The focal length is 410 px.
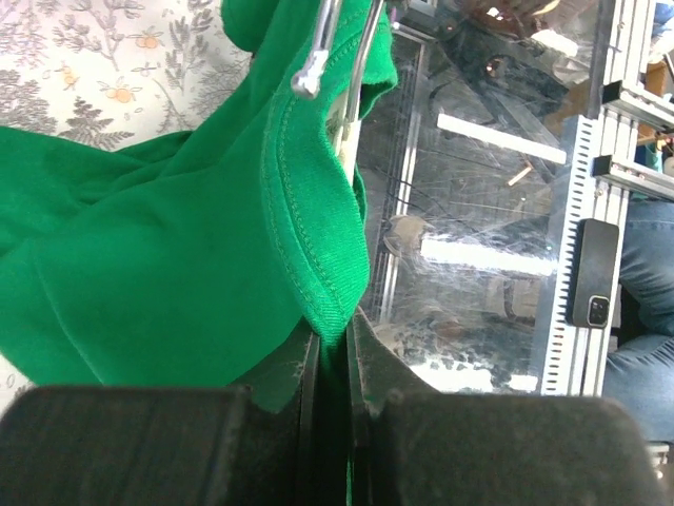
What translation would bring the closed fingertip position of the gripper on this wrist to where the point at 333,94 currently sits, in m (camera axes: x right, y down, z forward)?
(0.002, -0.071, -0.018)

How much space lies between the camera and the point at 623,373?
67.3cm

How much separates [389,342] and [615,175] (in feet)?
1.409

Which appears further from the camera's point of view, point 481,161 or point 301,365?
point 481,161

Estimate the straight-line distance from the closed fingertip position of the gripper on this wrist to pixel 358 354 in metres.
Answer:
0.055

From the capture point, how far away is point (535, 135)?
57.2 cm

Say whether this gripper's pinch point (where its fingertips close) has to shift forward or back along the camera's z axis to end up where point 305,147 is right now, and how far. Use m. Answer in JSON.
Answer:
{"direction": "back", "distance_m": 0.024}

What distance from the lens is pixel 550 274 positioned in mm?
588

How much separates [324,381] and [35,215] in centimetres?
36.3

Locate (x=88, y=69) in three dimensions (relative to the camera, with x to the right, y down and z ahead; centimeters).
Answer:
(-22.9, -17.3, 37.0)

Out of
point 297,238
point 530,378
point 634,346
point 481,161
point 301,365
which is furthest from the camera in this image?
point 634,346

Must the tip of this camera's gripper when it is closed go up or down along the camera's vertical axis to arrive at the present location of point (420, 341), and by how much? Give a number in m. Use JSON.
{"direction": "down", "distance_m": 0.084}

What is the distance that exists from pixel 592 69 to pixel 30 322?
773 millimetres

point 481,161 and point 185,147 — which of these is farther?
point 481,161

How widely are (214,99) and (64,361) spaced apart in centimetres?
27.9

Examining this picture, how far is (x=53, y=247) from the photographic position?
12.86 inches

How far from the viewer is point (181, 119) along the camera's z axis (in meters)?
0.400

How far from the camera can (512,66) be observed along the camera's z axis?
555 mm

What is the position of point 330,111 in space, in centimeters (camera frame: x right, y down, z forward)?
(-0.3, -4.9, 13.7)

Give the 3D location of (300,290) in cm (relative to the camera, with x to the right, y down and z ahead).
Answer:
(-1.1, 0.9, 11.6)

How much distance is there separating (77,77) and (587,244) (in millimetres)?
663

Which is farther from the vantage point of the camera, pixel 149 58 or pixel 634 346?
pixel 634 346

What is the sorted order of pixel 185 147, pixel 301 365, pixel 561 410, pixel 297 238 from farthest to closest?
pixel 185 147, pixel 297 238, pixel 301 365, pixel 561 410

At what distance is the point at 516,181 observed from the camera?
562mm

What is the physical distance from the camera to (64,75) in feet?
1.192

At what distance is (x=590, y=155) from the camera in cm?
61.1

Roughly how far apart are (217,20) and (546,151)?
1.508 feet
